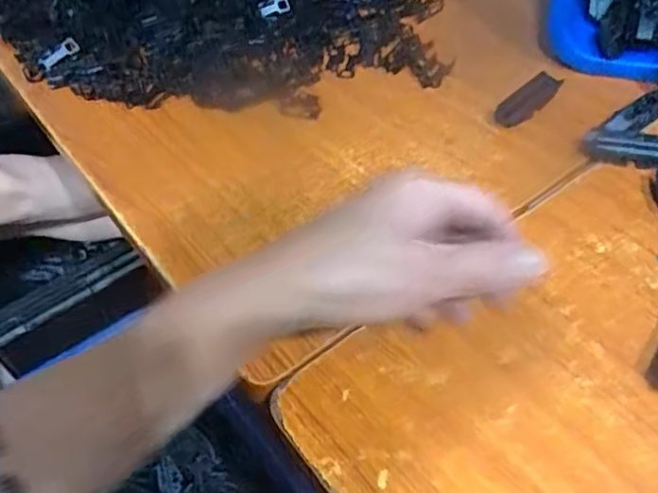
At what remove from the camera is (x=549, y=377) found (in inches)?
14.32

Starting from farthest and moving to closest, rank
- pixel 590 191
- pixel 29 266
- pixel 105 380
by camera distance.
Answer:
pixel 29 266
pixel 590 191
pixel 105 380

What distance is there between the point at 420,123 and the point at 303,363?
9.90 inches

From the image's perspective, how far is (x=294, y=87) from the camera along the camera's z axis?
0.585 metres

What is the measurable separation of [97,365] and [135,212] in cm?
21.0

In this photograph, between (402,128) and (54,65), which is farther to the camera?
(54,65)

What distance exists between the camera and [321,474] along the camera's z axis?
1.103 ft

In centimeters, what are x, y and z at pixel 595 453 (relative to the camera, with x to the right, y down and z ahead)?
(14.2, 11.1, 33.4)

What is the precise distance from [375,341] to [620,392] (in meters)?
0.143

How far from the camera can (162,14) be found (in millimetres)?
638

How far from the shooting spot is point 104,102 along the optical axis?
59.9 centimetres

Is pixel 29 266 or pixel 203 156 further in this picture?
pixel 29 266

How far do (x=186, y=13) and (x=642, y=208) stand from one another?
47.0cm

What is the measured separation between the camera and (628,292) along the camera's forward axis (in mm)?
403

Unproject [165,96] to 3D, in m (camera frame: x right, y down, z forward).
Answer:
(-0.157, -0.145, 0.603)

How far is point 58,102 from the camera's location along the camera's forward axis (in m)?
0.622

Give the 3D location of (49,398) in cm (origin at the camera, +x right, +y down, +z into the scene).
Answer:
(-13.3, 7.2, 29.8)

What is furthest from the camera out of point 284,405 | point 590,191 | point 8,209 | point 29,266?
point 29,266

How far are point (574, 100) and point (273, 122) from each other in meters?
0.271

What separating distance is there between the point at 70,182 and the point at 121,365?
51.1cm

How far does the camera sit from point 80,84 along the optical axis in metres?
0.619

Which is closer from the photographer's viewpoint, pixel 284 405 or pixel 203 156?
pixel 284 405

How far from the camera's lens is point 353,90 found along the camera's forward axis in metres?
0.580
